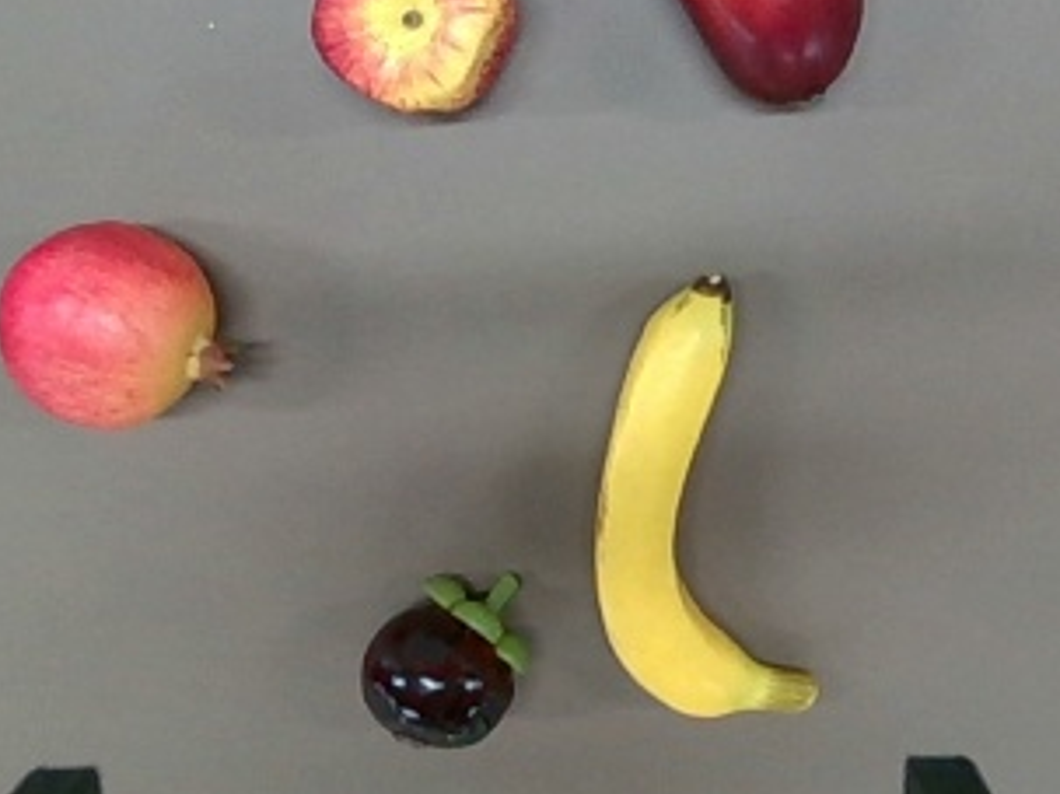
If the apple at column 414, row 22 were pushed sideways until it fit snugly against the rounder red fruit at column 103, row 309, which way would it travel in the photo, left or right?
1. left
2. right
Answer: 1. left
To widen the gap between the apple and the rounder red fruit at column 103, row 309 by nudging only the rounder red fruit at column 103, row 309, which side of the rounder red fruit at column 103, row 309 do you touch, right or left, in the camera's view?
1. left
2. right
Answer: 2. right
